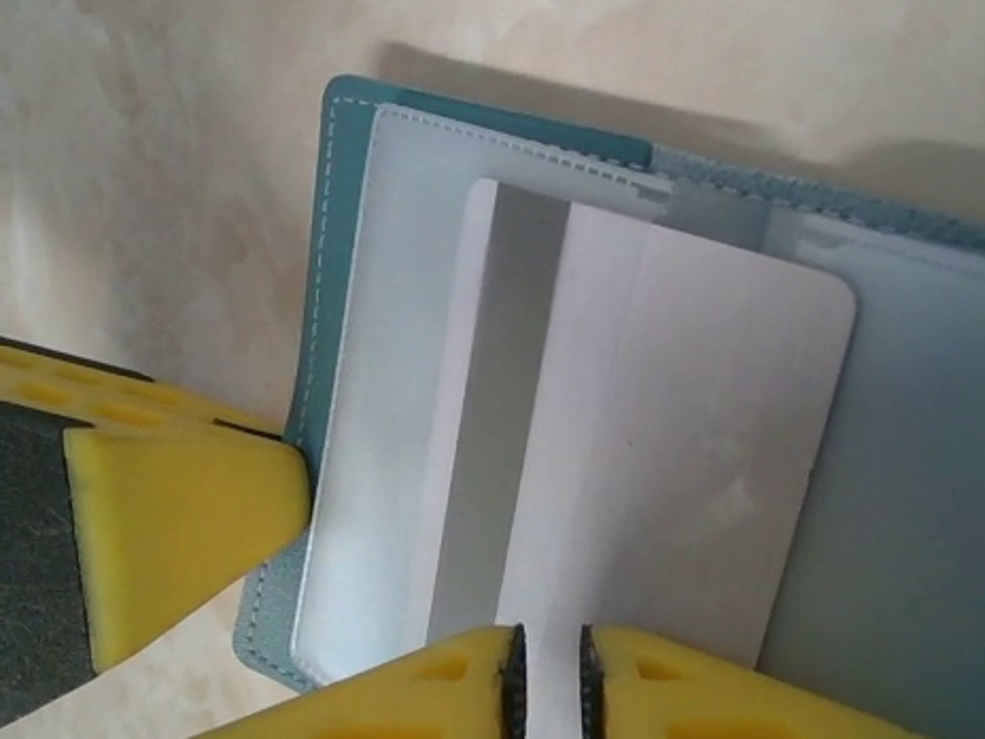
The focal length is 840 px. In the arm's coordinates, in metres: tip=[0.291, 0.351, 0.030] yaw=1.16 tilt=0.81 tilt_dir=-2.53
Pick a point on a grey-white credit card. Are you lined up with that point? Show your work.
Grey-white credit card: at (667, 427)
Where the gripper would land, going straight down: (597, 646)
Error right in the image ≈ 0.010 m
Error up in the image ≈ 0.027 m
Image right, in the arm's axes = (cos(yaw), sin(yaw)) = (cos(1.16), sin(1.16)) = (0.399, 0.917)
Image up, in the arm's axes = (-sin(yaw), cos(yaw)) = (-0.917, 0.399)
Move = error right × image right + error up × image up = 0.010 × (0.399, 0.917) + 0.027 × (-0.917, 0.399) = (-0.021, 0.020) m
Target = tip + move = (0.291, 0.351) + (-0.021, 0.020) = (0.270, 0.371) m
Distance to move = √((-0.021)² + 0.020²) = 0.029 m
Lined up (within 0.02 m)? 0.029 ≥ 0.02, so no
